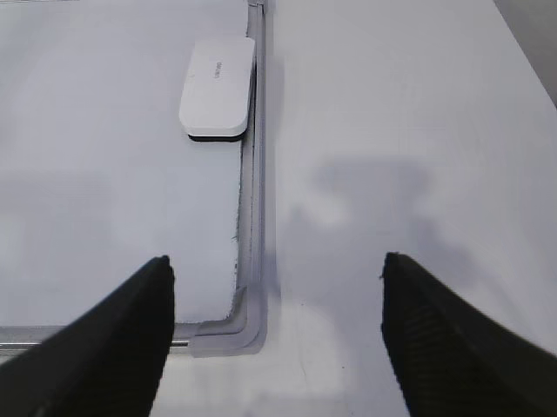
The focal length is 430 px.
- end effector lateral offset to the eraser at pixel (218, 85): Left by 5 centimeters
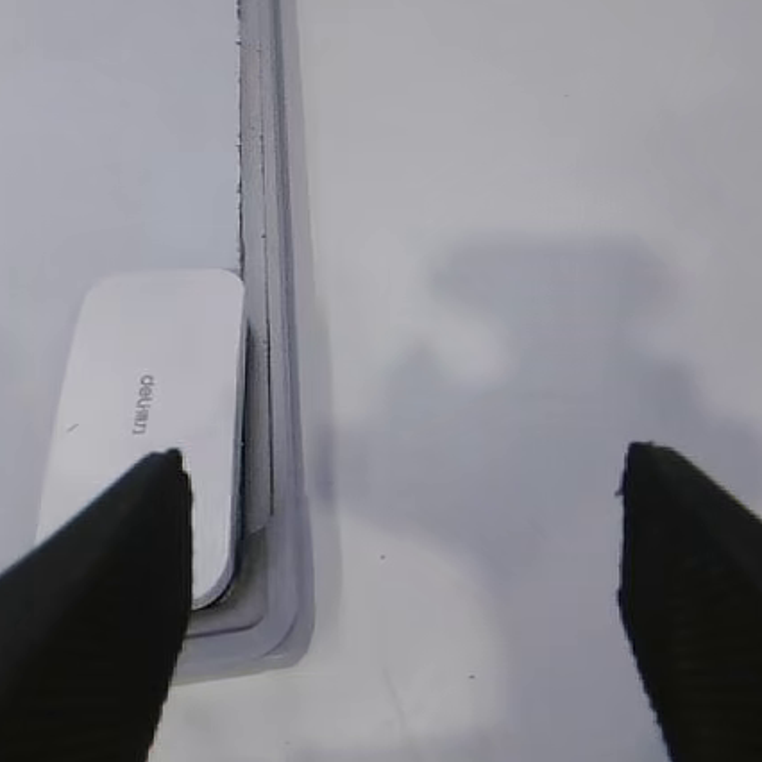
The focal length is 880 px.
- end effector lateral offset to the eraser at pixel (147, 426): Left by 8 centimeters
